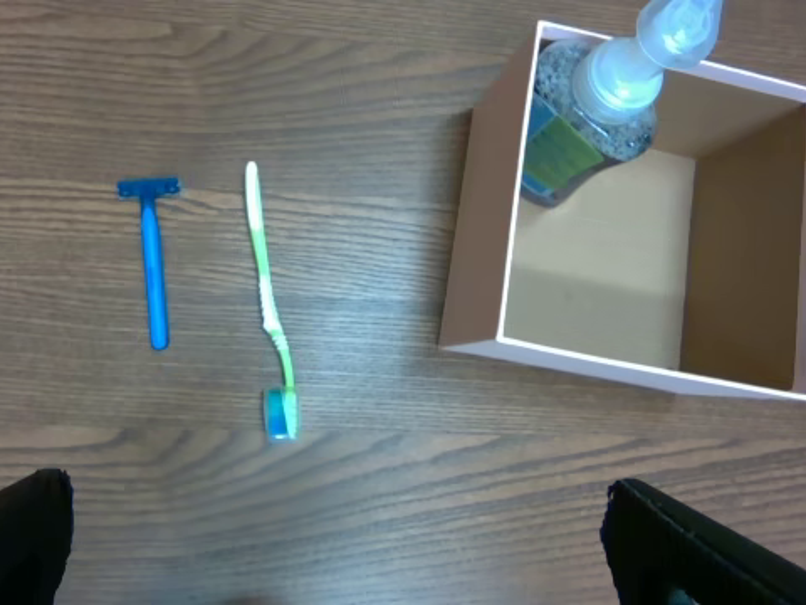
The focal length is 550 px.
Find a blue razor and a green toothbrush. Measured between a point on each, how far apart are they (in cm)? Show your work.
Blue razor: at (143, 190), depth ≈ 36.5 cm
Green toothbrush: at (281, 397), depth ≈ 35.4 cm
Gap in the image plane ≈ 16.5 cm
Depth gap = 36.5 - 35.4 = 1.1 cm
Total distance = sqrt(gap in the image plane^2 + depth gap^2) = sqrt(16.5^2 + 1.1^2) = 16.5 cm
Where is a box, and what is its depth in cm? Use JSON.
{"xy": [643, 286], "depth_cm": 40.8}
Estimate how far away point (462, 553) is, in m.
0.366
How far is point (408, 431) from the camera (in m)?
0.372
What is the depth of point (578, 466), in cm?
38.4
